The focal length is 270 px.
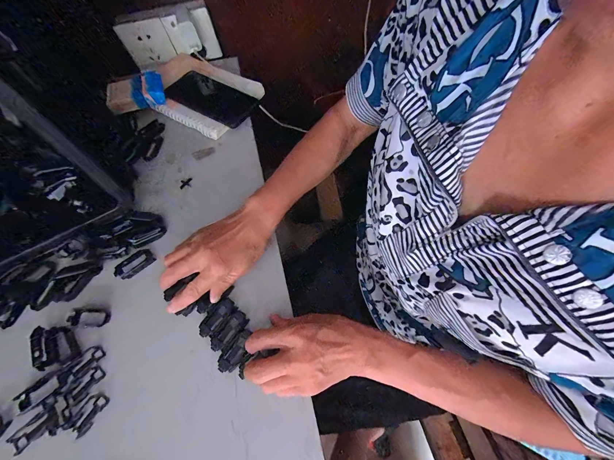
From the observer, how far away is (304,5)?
49.7 cm

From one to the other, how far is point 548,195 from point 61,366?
485 mm

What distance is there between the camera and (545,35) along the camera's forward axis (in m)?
0.139

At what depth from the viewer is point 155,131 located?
47.5 cm

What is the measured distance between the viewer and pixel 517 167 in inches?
6.52

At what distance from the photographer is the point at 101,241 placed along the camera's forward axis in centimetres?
36.9

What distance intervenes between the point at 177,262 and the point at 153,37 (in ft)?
1.647

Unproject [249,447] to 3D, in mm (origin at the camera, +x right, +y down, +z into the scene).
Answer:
(-61, 231, 284)

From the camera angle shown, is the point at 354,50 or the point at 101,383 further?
the point at 354,50

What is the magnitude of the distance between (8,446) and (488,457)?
71.7cm

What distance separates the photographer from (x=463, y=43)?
172 millimetres

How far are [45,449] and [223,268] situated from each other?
0.835ft

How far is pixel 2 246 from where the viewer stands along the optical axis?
34.9 cm

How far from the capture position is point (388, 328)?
0.385 m

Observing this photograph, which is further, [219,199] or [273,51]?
[273,51]

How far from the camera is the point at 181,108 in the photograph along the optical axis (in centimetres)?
47.4

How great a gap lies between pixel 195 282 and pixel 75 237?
0.202 metres

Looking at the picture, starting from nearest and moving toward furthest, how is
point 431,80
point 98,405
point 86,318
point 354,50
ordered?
point 431,80, point 98,405, point 86,318, point 354,50

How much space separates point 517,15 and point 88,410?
493mm

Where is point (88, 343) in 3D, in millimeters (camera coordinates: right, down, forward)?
(-262, 137, 321)

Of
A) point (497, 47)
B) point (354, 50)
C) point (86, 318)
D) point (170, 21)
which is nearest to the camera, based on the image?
point (497, 47)

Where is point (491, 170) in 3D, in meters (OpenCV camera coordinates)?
(0.126, -0.041, 0.182)

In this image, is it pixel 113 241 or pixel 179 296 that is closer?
pixel 179 296
